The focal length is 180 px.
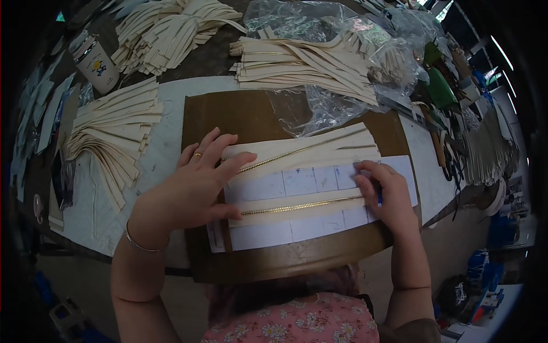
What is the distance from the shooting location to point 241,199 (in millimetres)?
241

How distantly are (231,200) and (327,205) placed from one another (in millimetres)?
143

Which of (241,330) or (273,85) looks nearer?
(241,330)

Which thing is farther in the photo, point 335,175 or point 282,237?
point 335,175

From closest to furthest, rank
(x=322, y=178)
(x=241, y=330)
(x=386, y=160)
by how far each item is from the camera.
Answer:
(x=241, y=330) → (x=322, y=178) → (x=386, y=160)

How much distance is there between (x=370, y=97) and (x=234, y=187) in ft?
1.09

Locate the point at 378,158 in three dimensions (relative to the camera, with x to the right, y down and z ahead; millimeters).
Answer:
(194, -31, 293)

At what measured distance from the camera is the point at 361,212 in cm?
26.7

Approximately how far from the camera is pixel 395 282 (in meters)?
0.26

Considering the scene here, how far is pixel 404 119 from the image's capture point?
0.35m

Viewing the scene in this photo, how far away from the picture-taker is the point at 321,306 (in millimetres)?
202

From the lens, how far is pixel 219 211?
20.6cm

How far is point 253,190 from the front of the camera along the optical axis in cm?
24.7

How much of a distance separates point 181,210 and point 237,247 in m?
0.10

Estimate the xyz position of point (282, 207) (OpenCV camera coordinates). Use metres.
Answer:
(0.008, 0.048, 0.249)

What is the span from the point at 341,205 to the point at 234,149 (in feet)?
0.61

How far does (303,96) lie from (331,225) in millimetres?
227

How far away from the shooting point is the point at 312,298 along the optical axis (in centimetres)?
23.4

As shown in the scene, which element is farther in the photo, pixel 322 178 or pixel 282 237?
pixel 322 178

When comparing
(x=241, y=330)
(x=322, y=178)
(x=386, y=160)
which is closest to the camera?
(x=241, y=330)

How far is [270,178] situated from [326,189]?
90 mm

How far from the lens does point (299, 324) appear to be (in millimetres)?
167

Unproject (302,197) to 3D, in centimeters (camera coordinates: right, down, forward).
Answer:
(3.9, 3.4, 25.7)
